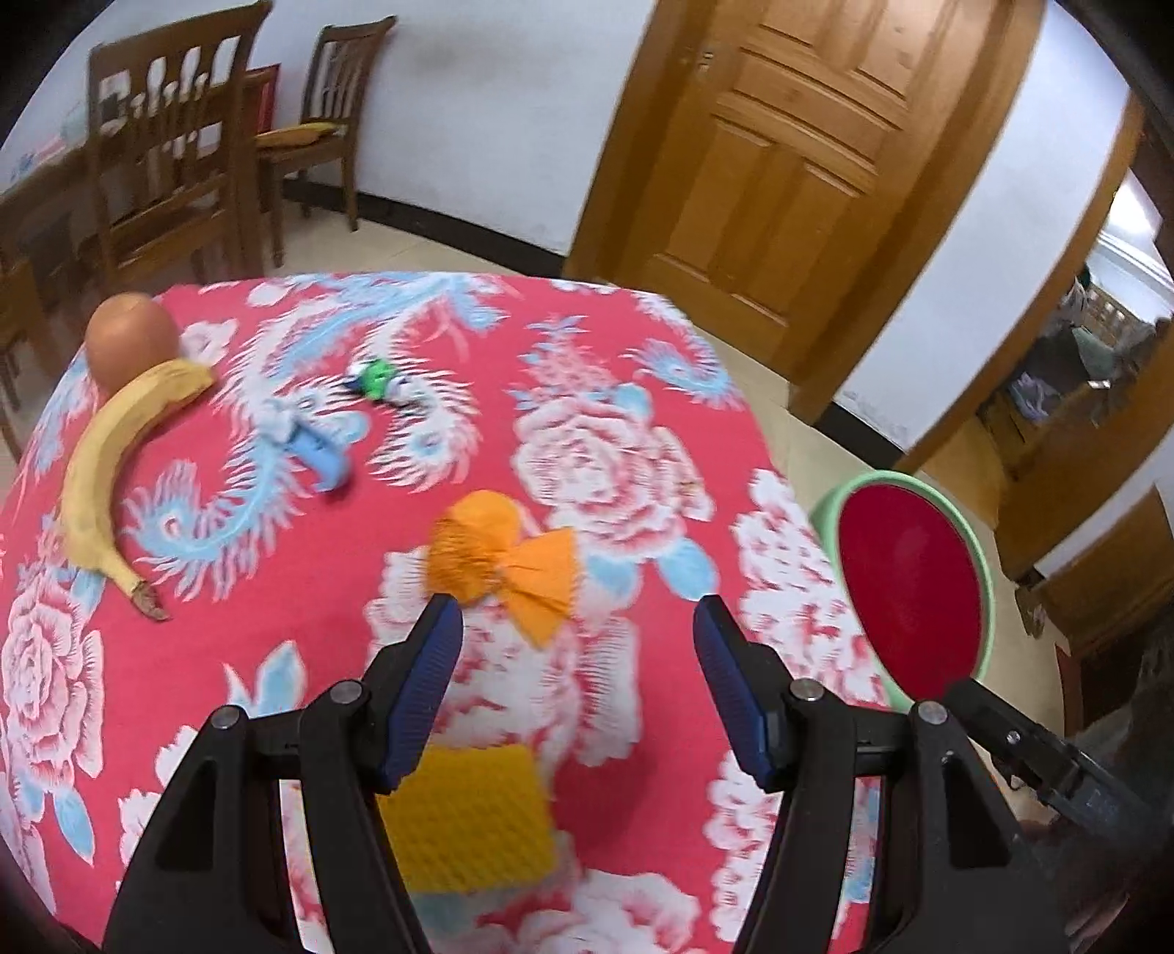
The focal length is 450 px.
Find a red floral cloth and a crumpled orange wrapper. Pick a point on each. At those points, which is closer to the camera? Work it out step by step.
Red floral cloth: at (293, 661), depth ≈ 14.5 cm
Crumpled orange wrapper: at (505, 562), depth ≈ 18.4 cm
Compare the depths: 14.5 < 18.4
Answer: red floral cloth
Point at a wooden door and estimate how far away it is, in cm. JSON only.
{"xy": [778, 162], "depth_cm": 103.6}
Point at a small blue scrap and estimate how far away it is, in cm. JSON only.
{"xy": [322, 452], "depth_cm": 19.6}
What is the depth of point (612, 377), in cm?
31.0
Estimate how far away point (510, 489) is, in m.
0.228
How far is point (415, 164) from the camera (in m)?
1.273
